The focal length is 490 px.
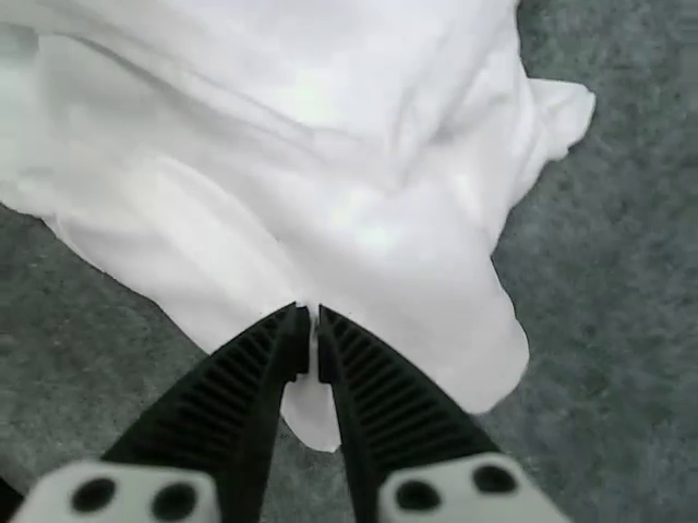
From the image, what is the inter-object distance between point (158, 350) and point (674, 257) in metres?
0.234

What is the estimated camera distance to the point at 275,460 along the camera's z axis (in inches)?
10.18

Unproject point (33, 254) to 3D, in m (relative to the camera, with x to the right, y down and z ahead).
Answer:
(-0.132, 0.000, 0.211)

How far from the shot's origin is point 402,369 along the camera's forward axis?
0.354ft

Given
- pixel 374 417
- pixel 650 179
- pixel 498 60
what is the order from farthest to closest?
pixel 650 179
pixel 498 60
pixel 374 417

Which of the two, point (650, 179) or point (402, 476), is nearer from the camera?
point (402, 476)

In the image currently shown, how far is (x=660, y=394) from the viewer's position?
243mm

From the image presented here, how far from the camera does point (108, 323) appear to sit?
0.226 meters

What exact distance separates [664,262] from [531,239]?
60 mm

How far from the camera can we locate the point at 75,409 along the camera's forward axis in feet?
0.806

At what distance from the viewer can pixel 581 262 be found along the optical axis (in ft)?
0.703

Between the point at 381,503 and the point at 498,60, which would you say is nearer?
the point at 381,503

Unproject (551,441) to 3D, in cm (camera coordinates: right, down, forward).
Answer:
(10.6, 9.6, 25.3)

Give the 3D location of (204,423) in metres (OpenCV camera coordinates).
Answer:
(-0.025, 0.031, 0.090)

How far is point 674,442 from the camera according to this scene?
10.05 inches

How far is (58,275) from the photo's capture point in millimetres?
215

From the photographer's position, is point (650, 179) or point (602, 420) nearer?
point (650, 179)

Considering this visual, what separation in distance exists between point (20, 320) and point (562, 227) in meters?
0.241

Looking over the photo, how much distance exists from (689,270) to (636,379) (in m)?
0.059

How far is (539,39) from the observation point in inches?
7.09

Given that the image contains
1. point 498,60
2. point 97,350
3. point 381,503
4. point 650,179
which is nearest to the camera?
point 381,503

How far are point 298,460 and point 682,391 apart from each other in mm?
194

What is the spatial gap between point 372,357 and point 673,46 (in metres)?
0.166
